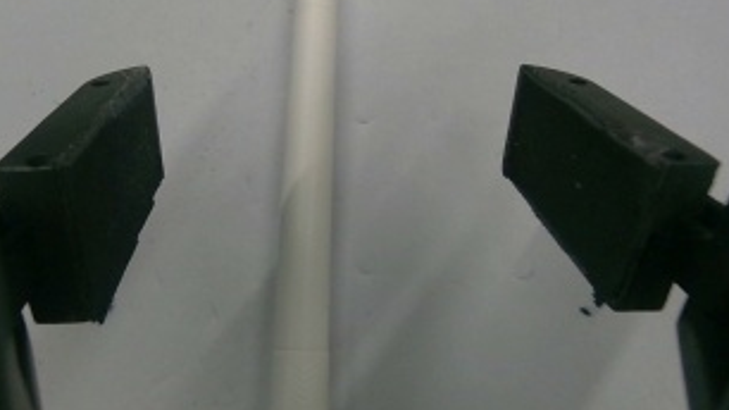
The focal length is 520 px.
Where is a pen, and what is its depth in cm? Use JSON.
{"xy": [308, 170], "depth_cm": 13.8}
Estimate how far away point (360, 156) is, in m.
0.141
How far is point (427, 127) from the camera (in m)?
0.141
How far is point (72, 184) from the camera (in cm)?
7.4
